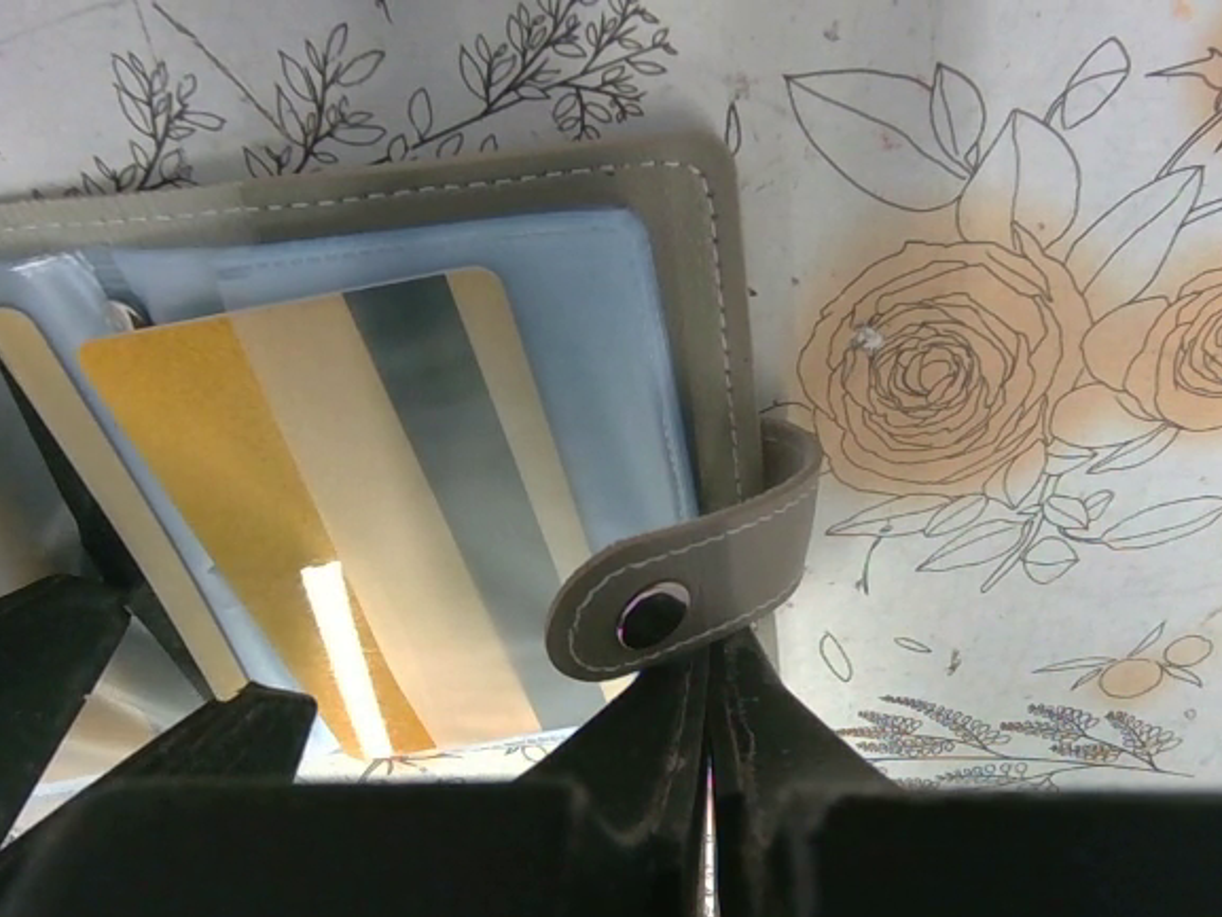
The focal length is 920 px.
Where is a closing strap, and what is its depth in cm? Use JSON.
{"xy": [697, 577], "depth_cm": 11.1}
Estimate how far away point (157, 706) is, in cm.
16.1
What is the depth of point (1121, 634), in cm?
16.2
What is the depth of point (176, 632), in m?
0.149
